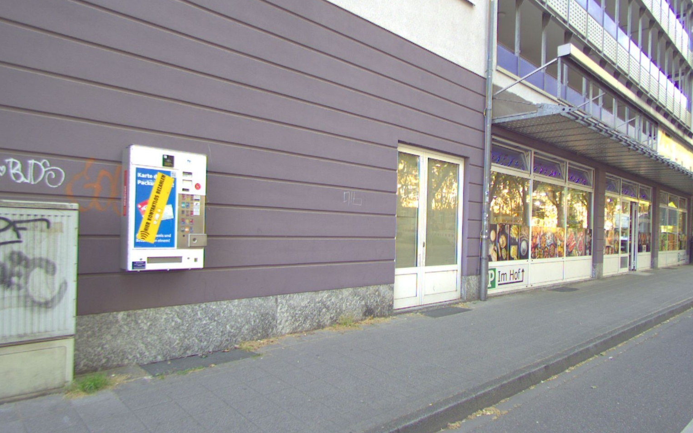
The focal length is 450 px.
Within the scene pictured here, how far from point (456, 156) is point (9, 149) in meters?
6.23

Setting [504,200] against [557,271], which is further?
[504,200]

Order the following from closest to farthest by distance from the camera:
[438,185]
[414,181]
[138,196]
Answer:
[138,196]
[414,181]
[438,185]

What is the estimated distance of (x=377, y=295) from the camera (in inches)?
247

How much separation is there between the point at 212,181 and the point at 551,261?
28.4 feet

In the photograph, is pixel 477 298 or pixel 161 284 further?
pixel 477 298

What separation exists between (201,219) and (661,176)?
60.0 ft

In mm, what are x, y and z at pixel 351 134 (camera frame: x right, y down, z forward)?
(64, -1028, 5923)

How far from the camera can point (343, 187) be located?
5.83m

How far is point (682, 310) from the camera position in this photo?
8.75 metres

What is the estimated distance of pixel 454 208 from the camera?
311 inches

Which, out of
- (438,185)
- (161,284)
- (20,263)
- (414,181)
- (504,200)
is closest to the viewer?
(20,263)

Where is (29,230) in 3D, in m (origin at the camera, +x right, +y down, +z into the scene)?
(-2.27, 0.10, 3.23)

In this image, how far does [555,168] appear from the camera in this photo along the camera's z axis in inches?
486

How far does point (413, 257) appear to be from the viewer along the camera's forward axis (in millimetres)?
7078

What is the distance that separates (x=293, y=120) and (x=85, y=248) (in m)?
2.53

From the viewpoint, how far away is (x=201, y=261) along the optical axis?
4431 mm

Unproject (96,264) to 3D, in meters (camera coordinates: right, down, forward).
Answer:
(-2.12, 0.40, 3.83)

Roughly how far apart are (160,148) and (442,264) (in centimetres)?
502

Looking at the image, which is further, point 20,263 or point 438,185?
point 438,185

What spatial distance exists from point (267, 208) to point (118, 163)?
1.58 m

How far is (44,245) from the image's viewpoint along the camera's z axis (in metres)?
3.31

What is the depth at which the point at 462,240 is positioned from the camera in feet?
26.2
